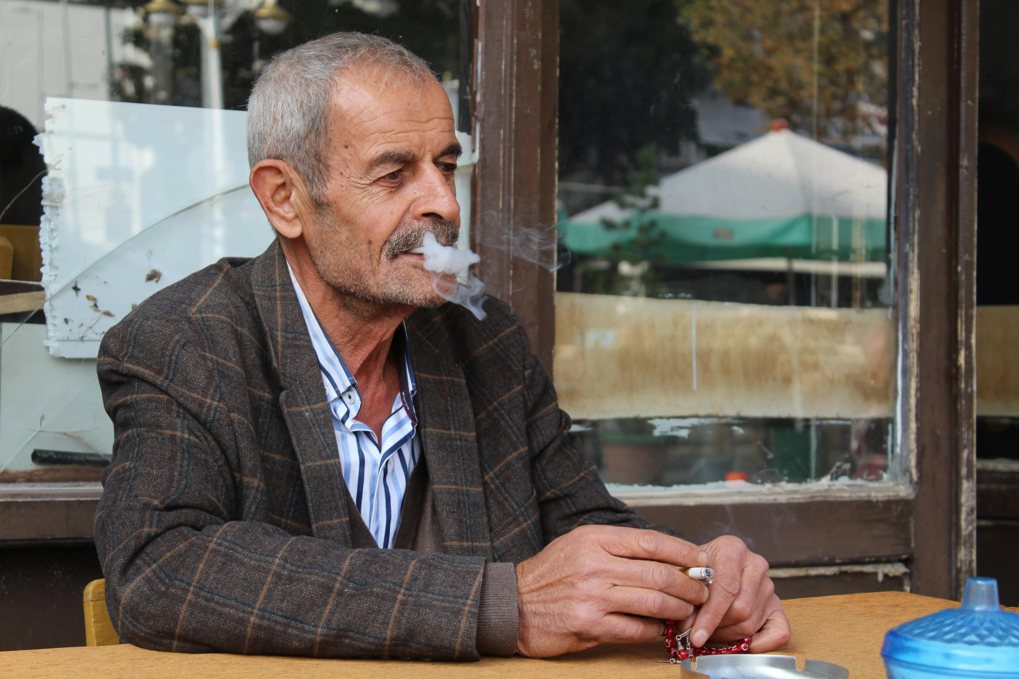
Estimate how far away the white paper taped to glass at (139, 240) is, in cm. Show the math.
Opposite edges: (94, 100), (94, 358)
Physical size ≈ 23.1 cm
Size in pixels = 358 - 100 = 258 px
Focal length ≈ 2280 px
Depth = focal length × physical size / size in pixels = 2280 × 23.1 / 258 = 204.1 cm
